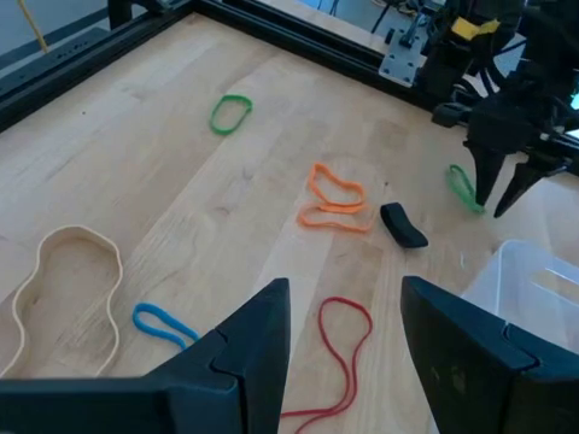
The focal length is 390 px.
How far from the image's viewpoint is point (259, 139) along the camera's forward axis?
1.390 ft

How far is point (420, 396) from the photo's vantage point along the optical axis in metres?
0.281

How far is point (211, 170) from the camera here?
377 mm

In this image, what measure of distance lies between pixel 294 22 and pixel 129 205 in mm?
403

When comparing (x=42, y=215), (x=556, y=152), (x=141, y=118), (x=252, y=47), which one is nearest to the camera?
(x=42, y=215)

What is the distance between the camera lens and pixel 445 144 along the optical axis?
506 millimetres

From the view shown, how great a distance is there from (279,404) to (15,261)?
26.8cm

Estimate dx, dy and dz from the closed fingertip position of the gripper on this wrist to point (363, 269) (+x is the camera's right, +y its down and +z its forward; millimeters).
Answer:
(51, 26, 235)

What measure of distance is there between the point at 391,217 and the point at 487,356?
0.320 metres

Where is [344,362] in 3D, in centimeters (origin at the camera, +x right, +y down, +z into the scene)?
(4.1, 10.7, 28.5)

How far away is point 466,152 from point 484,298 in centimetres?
28.0

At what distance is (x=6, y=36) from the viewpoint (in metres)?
1.845

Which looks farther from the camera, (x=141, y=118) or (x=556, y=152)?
(x=141, y=118)

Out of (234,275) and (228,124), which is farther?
(228,124)

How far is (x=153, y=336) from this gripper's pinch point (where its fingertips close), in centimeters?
19.9

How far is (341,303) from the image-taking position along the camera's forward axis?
31.6 centimetres

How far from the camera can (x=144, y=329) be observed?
0.874 ft

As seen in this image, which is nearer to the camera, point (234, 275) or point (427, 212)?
point (234, 275)

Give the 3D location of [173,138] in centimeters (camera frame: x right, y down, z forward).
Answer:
(-11.5, -7.8, 39.3)

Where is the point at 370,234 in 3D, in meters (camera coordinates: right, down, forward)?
(0.078, 0.017, 0.372)

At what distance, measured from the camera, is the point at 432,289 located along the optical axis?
0.092 meters

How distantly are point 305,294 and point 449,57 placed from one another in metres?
0.395

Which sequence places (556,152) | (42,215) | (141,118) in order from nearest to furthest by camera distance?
(42,215) < (556,152) < (141,118)

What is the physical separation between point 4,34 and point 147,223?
2.100 meters

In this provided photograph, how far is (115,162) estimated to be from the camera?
1.168ft

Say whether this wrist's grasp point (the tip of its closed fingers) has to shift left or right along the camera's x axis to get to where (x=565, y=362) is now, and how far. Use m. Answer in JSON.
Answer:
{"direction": "right", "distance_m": 0.027}

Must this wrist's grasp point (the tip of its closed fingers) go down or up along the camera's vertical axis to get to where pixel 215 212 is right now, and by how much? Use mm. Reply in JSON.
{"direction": "up", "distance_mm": 24}
